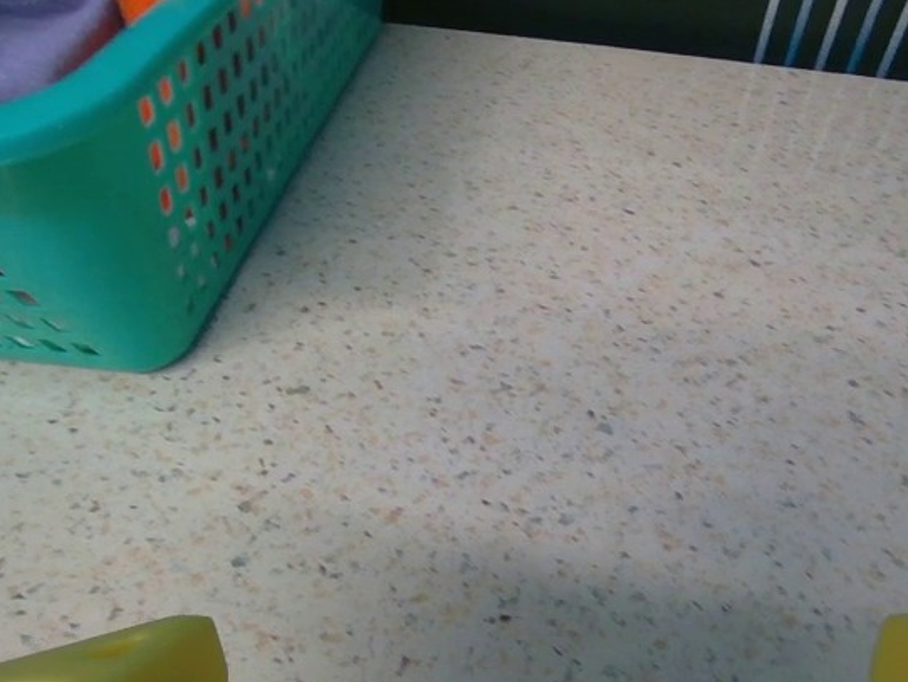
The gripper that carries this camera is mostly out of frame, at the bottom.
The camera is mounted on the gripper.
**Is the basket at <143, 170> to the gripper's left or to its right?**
left

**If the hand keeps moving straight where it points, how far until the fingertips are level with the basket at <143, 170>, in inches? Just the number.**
4.2

